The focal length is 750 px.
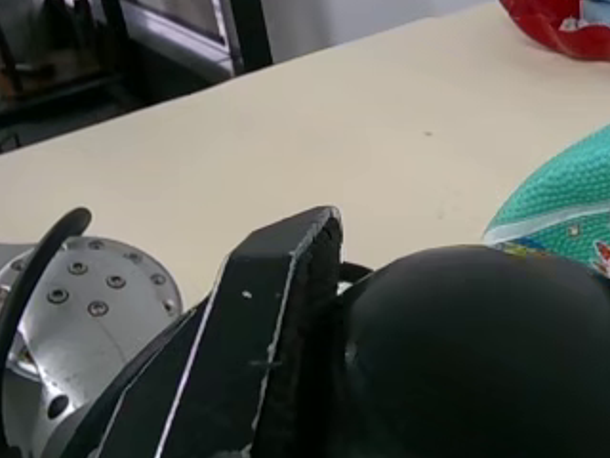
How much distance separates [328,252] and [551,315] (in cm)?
2.8

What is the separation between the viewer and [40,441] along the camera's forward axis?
22.6cm

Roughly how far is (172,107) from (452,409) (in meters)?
0.681

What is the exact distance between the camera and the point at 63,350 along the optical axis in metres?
0.231

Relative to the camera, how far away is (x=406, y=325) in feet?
0.233

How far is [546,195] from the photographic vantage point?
240 mm

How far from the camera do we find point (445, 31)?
779 mm

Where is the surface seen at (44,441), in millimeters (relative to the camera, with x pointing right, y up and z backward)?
(-72, -59, -225)

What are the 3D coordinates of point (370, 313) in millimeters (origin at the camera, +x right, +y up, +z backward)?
(7, -8, -73)

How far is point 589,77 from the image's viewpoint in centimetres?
61.9

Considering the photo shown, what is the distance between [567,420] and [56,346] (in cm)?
19.3

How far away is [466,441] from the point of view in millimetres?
63

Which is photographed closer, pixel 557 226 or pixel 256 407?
pixel 256 407

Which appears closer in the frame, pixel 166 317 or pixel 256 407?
pixel 256 407

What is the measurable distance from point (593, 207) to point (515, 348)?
0.174 metres

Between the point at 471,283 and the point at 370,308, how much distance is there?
0.011m

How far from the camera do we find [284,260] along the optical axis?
0.075 meters

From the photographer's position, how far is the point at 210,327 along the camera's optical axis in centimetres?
6.9

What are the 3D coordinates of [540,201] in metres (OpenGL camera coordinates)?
(0.079, 0.009, -0.242)

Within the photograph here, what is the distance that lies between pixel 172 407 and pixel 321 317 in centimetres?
2.0
